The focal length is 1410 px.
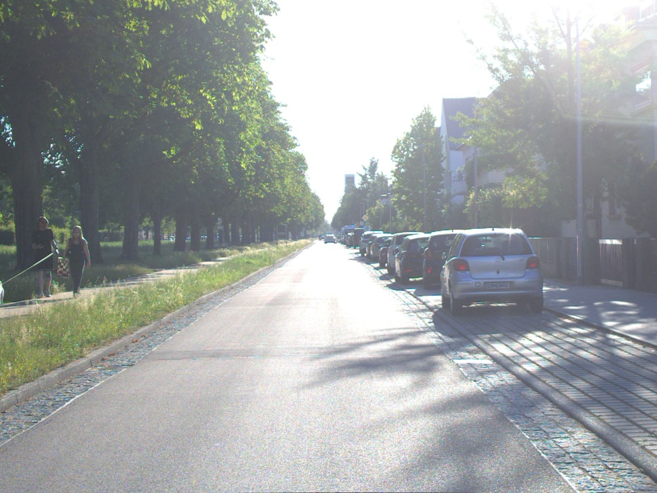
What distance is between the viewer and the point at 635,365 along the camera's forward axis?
50.7ft

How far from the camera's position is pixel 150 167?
202ft

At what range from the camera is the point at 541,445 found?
988cm

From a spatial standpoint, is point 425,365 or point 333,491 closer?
point 333,491

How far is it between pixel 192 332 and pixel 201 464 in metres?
13.0

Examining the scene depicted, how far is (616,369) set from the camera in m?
15.2

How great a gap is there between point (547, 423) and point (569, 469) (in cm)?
219

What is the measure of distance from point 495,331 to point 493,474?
1272 centimetres

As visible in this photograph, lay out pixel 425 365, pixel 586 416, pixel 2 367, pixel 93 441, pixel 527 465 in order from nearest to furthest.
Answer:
1. pixel 527 465
2. pixel 93 441
3. pixel 586 416
4. pixel 2 367
5. pixel 425 365

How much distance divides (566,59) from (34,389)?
29616 mm

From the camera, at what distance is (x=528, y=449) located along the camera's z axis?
31.7 feet

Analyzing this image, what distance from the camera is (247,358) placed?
679 inches

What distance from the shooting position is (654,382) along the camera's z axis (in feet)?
44.8

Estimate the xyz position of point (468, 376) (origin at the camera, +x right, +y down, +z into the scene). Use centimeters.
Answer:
(150, 138, 1508)

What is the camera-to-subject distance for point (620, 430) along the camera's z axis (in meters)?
10.4

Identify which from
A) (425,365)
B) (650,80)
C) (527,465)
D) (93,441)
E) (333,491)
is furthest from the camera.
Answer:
(650,80)

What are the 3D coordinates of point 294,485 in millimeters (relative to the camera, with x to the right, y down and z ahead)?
(-199, 1393, 8262)

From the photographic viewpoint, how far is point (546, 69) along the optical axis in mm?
41072

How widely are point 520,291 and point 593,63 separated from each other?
16.0 m

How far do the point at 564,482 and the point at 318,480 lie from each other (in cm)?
148

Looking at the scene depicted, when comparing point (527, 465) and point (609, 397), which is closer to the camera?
point (527, 465)

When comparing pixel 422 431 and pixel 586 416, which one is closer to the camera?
pixel 422 431

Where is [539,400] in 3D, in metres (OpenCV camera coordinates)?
(1.92, 1.39, 12.80)
